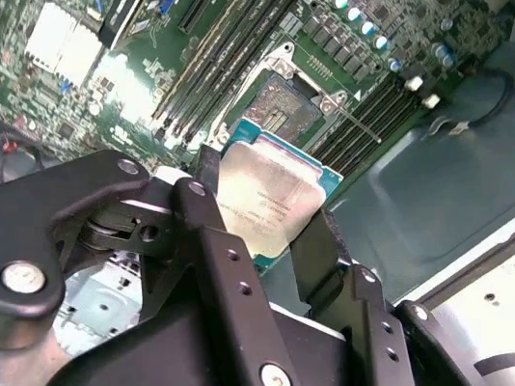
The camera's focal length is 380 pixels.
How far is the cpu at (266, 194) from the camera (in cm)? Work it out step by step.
Physical span ≈ 4.4 cm
Edges: (220, 158), (306, 226)
Span in pixels = sqrt((306 - 220)^2 + (226 - 158)^2) = 110 px
Depth = focal length * physical span / span in pixels = 380 * 4.4 / 110 = 15.2 cm
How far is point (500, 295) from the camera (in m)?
0.386
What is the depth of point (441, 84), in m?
0.290
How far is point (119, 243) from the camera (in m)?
0.102
